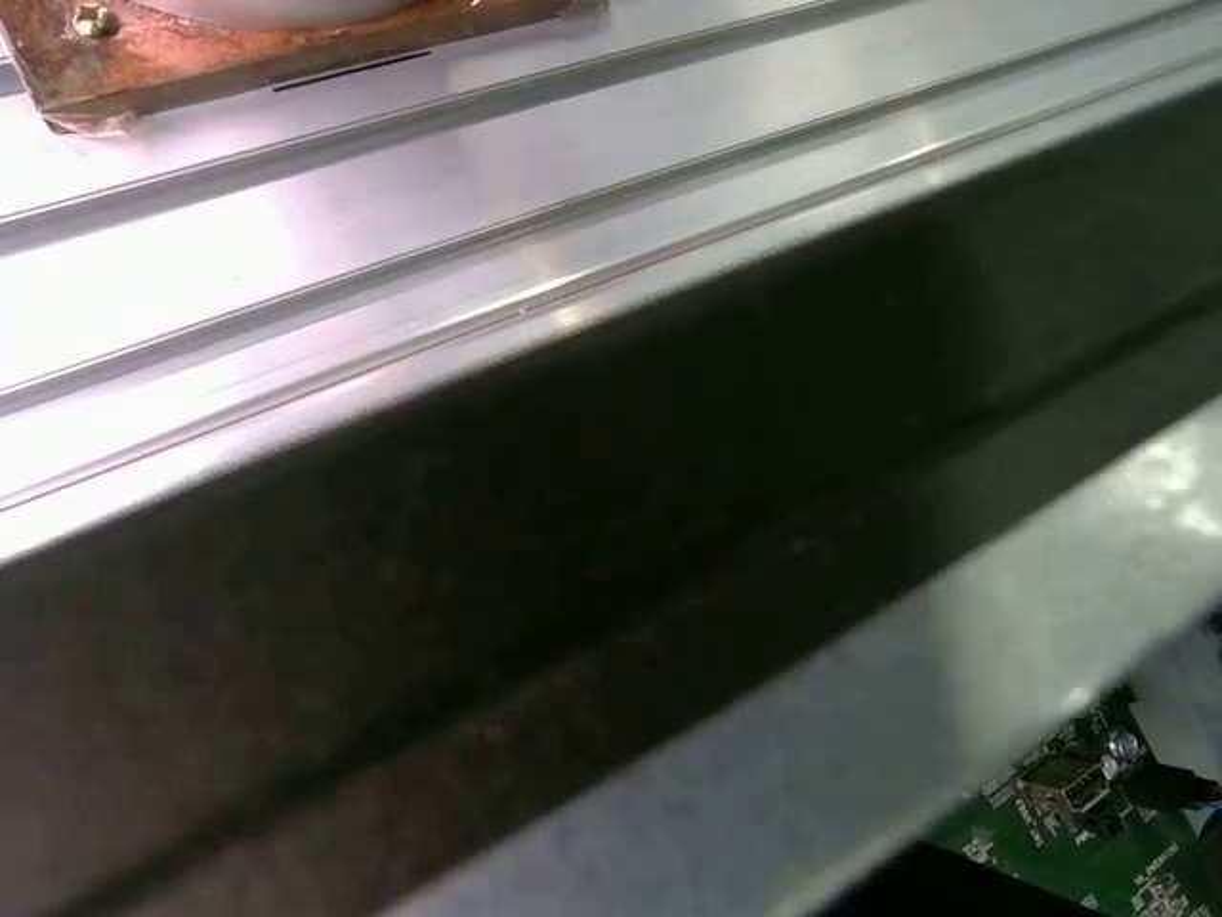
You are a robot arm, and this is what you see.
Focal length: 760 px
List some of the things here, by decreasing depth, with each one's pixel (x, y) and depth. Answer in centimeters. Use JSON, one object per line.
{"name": "green circuit board", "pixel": [1152, 868], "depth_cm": 19.8}
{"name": "copper plate", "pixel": [155, 60], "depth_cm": 18.3}

